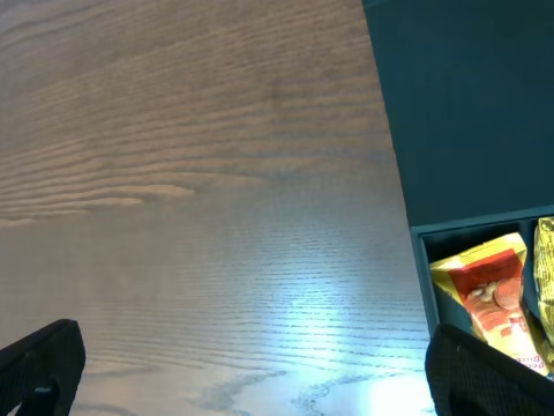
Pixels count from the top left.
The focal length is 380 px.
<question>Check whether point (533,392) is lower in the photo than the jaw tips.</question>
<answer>yes</answer>
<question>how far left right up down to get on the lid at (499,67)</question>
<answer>right by 15.5 cm, up by 4.9 cm</answer>
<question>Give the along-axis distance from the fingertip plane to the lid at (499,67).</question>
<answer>17.7 cm</answer>
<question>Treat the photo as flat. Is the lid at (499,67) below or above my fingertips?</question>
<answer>above</answer>
